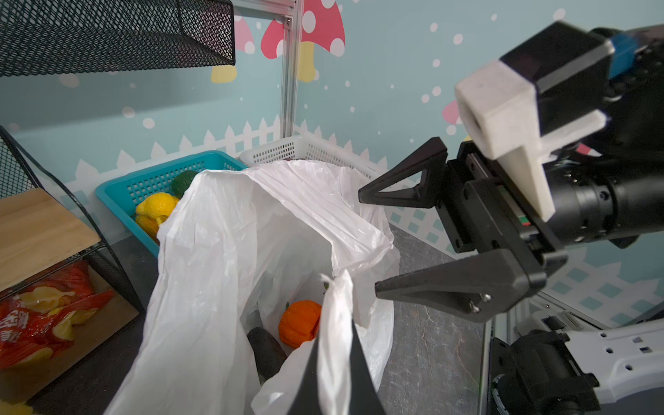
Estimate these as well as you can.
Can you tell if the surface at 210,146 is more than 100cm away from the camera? no
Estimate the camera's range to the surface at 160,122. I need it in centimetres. 49.7cm
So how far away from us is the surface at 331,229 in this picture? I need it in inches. 7.2in
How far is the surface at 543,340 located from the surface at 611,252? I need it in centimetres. 33.1cm
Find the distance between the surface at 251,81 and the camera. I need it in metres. 0.639m
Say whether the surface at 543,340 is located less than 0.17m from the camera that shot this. no
